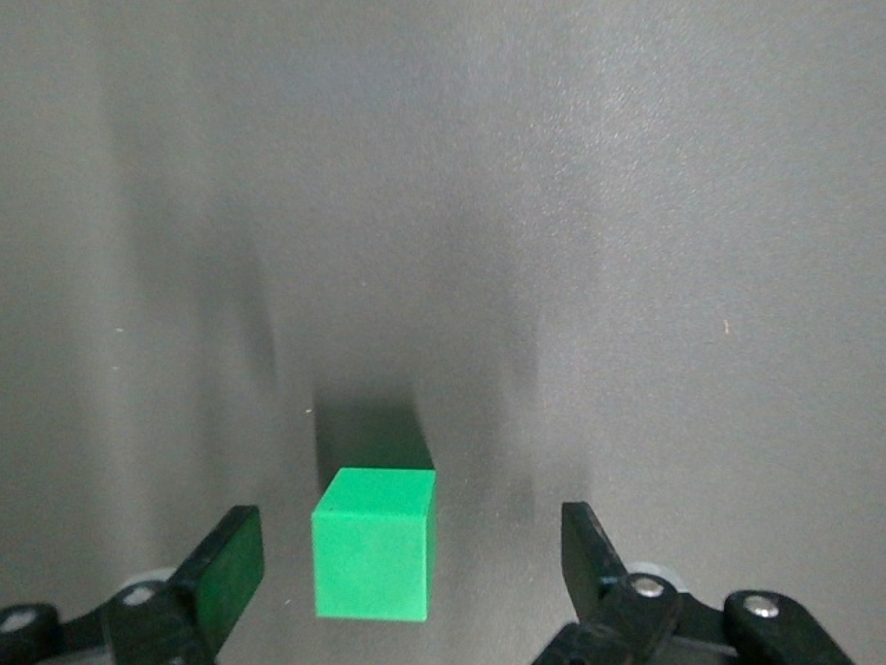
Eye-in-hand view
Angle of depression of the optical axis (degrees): 80
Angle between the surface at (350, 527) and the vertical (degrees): 85
